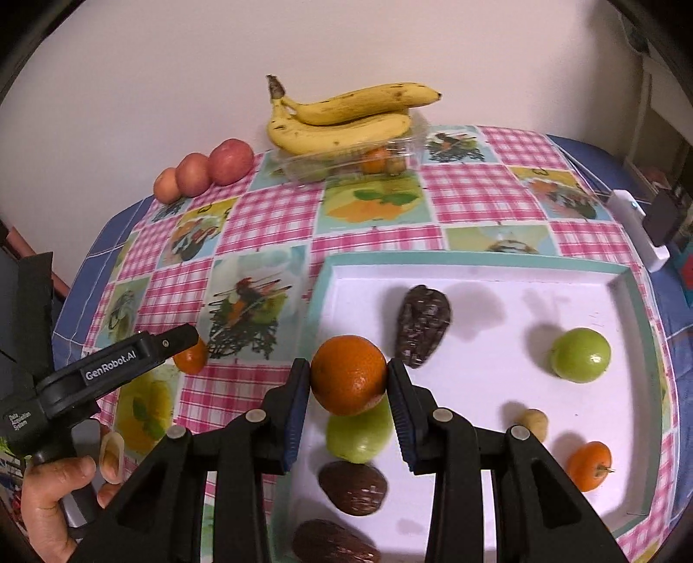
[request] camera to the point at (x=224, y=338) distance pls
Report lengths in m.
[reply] 0.226
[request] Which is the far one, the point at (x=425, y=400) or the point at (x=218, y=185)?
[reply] point at (x=218, y=185)
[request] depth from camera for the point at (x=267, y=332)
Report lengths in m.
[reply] 0.220
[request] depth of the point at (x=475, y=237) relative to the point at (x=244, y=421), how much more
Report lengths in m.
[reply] 0.144
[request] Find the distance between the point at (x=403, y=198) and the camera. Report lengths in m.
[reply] 0.261
